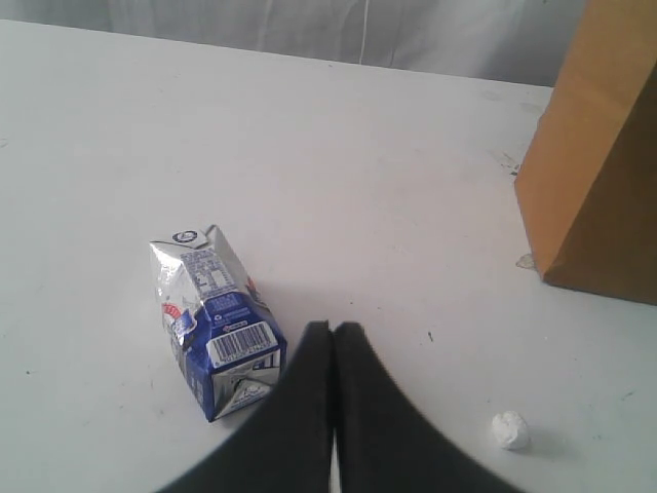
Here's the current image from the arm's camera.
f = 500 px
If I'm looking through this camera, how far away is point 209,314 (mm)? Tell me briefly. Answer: Looking through the camera, point 209,314 is about 254 mm away.
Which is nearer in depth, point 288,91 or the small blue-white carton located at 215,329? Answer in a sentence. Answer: In this photo, of point 288,91 and the small blue-white carton located at 215,329, the one closer to the camera is the small blue-white carton located at 215,329.
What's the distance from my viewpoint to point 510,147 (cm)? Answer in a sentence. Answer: Seen from the camera, point 510,147 lies at a depth of 56.8 cm.
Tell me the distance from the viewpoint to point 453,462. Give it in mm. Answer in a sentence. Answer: The estimated depth of point 453,462 from the camera is 65 mm.
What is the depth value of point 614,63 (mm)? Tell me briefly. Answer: Point 614,63 sits 318 mm from the camera.
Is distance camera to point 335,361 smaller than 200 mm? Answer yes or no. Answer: Yes
